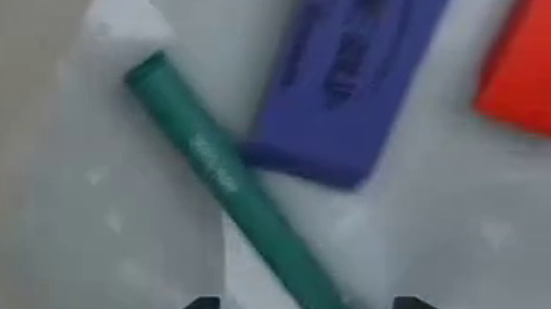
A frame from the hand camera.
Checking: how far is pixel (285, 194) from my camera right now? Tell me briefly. Along the camera's viewing axis, pixel (285, 194) is 10.7 centimeters out.
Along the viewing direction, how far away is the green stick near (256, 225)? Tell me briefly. In camera coordinates, the green stick near (256, 225) has a depth of 10.5 centimeters.
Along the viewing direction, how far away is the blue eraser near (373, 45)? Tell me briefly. Measured from the camera, the blue eraser near (373, 45) is 9.4 centimeters away.
